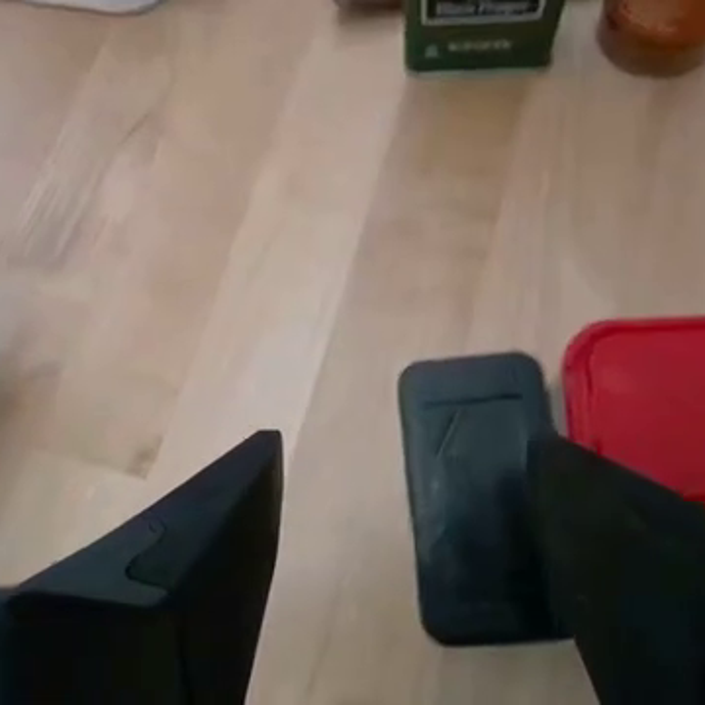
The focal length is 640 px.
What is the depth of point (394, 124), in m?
0.253
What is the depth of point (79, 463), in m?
0.222
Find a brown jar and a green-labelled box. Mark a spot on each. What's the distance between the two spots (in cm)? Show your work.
Brown jar: at (658, 32), depth ≈ 23.0 cm
Green-labelled box: at (467, 36), depth ≈ 23.9 cm
Offset across the image ≈ 6.9 cm
Depth offset = 23.9 - 23.0 = 0.9 cm
Straight-line distance = √(offset across the image² + depth offset²) = √(6.9² + 0.9²) = 7.0 cm
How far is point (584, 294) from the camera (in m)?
0.222
